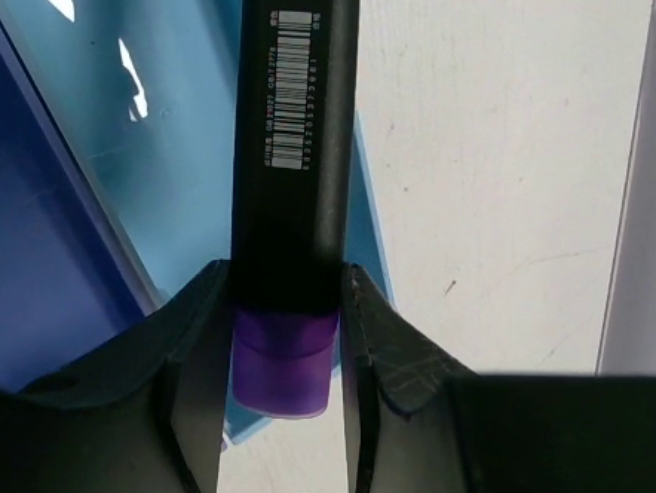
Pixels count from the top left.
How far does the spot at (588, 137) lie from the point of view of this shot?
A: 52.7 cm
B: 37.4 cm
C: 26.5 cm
B
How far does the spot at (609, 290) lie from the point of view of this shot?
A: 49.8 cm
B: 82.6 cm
A
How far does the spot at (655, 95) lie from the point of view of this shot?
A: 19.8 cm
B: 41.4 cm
B
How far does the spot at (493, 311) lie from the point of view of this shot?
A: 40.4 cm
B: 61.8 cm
A
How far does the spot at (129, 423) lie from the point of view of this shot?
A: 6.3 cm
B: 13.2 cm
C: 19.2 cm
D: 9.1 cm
A
